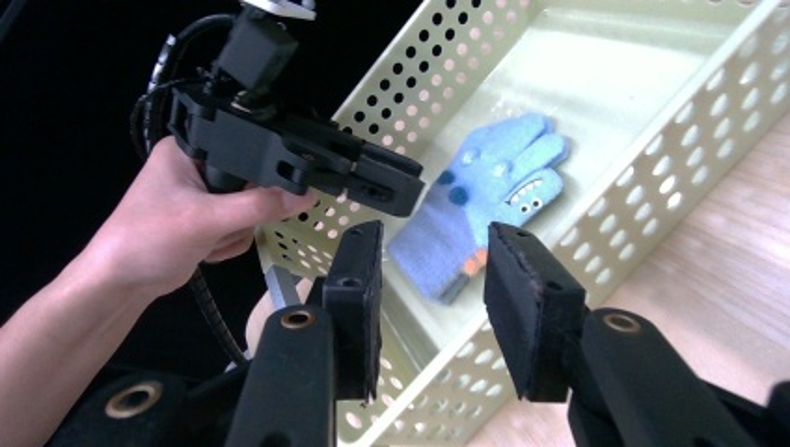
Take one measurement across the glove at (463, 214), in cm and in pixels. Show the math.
Real size ~ 13.4 cm
Edges: (405, 273), (553, 125)
Apparent size = sqrt((553 - 405)**2 + (273 - 125)**2) = 209 px
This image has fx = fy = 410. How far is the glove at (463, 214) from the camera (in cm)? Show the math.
Depth = focal length * real size / apparent size = 410 * 13.4 / 209 = 26.3 cm
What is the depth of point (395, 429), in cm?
16.4
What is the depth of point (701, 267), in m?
0.181
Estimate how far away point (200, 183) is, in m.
0.236
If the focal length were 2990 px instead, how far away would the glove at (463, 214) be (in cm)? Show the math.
Depth = focal length * real size / apparent size = 2990 * 13.4 / 209 = 191.7 cm
